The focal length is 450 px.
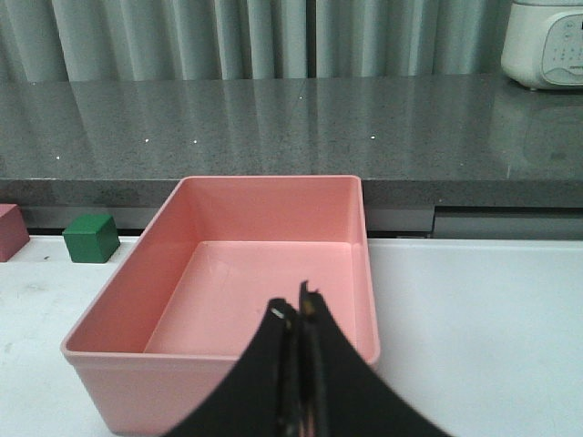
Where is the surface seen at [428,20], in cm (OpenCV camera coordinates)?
(33.1, -44.3, 106.8)

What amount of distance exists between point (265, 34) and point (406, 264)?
0.770 m

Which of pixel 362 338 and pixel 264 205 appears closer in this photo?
pixel 362 338

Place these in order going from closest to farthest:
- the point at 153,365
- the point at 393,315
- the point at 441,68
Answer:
1. the point at 153,365
2. the point at 393,315
3. the point at 441,68

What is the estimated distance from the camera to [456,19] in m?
1.075

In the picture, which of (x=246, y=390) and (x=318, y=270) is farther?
(x=318, y=270)

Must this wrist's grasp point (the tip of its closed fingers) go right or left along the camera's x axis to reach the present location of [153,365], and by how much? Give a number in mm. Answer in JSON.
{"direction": "left", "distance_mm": 102}

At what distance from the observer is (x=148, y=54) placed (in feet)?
3.867

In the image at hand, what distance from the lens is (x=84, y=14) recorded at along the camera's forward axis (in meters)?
1.152

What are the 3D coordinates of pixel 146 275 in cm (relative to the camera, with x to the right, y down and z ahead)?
(-15.0, 7.1, 47.5)

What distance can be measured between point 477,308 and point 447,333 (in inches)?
2.31

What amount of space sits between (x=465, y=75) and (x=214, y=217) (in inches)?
30.11

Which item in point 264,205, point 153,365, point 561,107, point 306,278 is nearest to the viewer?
point 153,365

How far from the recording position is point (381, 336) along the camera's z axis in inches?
18.61

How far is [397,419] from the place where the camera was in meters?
0.064

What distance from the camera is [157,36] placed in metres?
1.172

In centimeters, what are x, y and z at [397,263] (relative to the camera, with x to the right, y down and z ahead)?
(14.1, 7.2, 58.2)

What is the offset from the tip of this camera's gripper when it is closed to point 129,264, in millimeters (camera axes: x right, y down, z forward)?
(-159, 24, 326)

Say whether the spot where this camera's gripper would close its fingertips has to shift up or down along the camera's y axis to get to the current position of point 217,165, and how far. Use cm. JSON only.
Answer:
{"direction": "up", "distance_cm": 9.5}

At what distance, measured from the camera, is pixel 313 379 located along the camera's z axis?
7.9 centimetres

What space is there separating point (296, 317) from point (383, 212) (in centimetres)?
54.9

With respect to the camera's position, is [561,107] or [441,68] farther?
[441,68]

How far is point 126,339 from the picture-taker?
0.432 meters

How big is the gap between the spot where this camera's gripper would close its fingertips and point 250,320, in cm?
39.4

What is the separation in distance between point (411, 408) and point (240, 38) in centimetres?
118.9

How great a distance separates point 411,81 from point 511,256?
0.586m

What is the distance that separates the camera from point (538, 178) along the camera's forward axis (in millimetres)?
579
